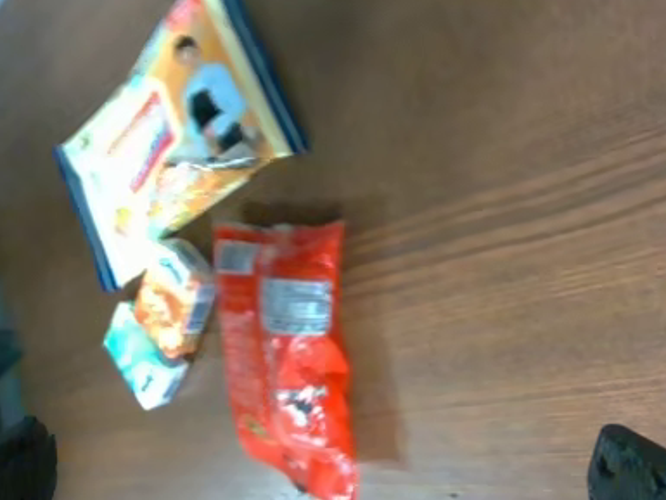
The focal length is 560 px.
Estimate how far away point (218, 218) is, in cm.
40.7
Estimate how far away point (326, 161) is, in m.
0.339
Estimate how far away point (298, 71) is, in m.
0.346
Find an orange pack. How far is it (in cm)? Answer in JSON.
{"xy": [277, 262], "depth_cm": 32.7}
